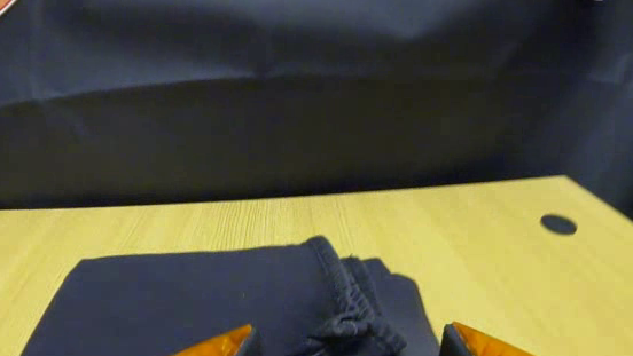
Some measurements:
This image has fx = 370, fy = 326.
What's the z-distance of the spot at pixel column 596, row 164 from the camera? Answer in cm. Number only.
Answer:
49.7
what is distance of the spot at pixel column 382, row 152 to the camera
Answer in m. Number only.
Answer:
0.475
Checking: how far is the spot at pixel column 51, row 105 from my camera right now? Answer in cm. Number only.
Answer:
38.6
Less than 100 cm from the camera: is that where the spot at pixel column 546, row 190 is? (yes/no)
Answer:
Yes.
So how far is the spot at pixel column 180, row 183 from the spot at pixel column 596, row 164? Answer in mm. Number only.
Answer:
662
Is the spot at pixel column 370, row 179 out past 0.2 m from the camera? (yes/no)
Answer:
Yes.
